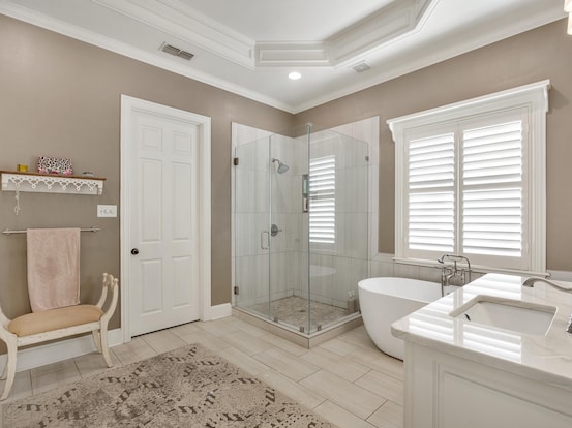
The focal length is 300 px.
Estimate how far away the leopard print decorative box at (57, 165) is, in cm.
248.4
